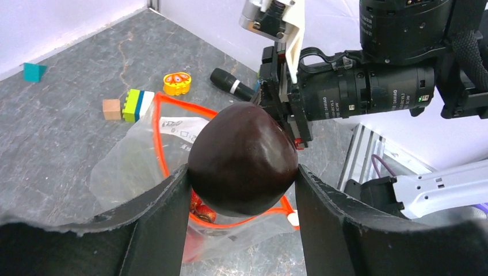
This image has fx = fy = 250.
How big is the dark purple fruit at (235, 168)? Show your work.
Actual span ≈ 5.7 cm
Opposite edges: (203, 201), (279, 125)
Span in pixels = sqrt((279 - 203)^2 + (201 - 125)^2) = 107 px
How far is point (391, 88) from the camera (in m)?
0.207
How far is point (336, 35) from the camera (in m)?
0.594
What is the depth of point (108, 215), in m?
0.077
